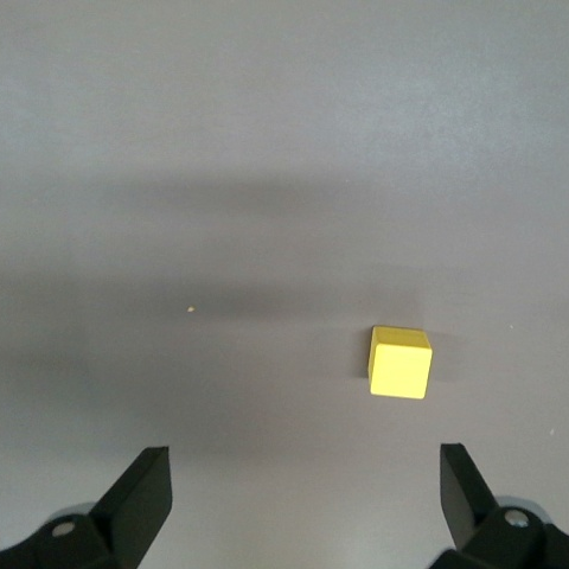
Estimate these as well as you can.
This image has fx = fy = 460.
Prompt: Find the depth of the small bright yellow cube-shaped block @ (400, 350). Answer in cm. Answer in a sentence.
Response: The estimated depth of the small bright yellow cube-shaped block @ (400, 350) from the camera is 40.8 cm.

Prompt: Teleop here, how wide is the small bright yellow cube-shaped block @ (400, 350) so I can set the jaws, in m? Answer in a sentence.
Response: A grasp on the small bright yellow cube-shaped block @ (400, 350) requires a jaw opening of about 0.053 m.

